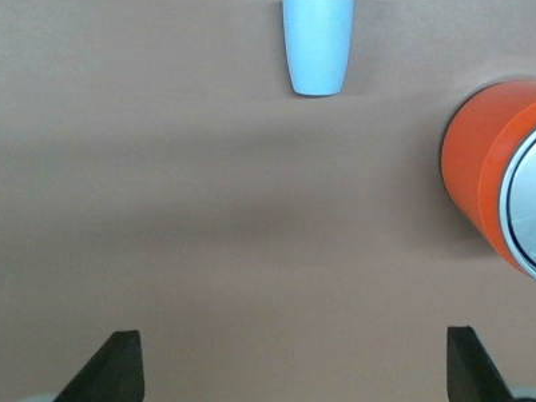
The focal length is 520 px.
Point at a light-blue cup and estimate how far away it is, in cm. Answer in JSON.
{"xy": [318, 19], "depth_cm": 52.4}
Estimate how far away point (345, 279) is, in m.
0.654
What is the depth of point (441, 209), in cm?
63.4
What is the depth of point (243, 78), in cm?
61.4
